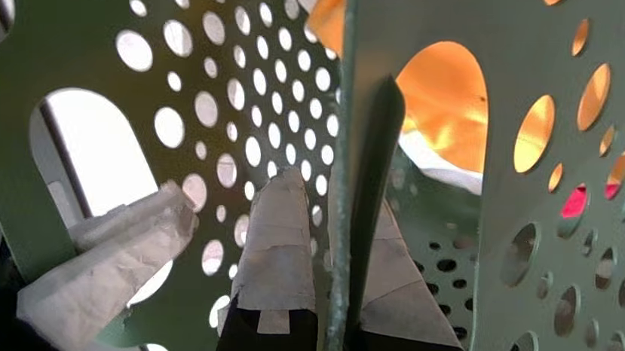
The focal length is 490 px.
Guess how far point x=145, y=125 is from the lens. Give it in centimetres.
Close to 19 centimetres.
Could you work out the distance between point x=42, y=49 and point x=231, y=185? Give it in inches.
Roughly 4 inches in a straight line.
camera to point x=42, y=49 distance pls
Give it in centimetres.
Around 16 centimetres.
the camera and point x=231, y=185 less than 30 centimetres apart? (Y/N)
Y
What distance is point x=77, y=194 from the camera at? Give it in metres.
I'd estimate 1.05 metres.
